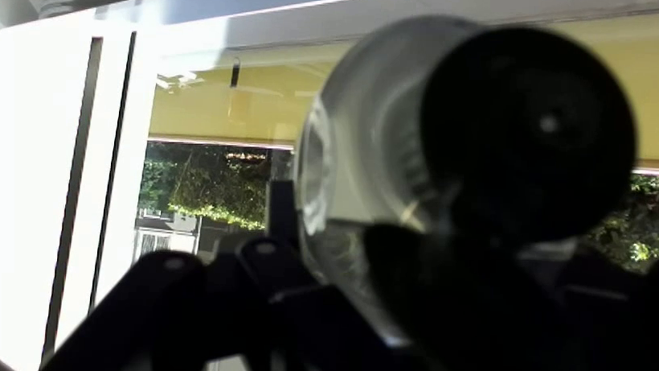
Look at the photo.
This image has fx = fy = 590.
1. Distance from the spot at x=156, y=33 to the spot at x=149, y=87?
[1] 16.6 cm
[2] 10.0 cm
2
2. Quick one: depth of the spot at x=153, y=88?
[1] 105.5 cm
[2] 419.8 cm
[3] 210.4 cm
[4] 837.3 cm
1
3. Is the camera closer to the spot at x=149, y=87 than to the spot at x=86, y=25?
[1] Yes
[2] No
2
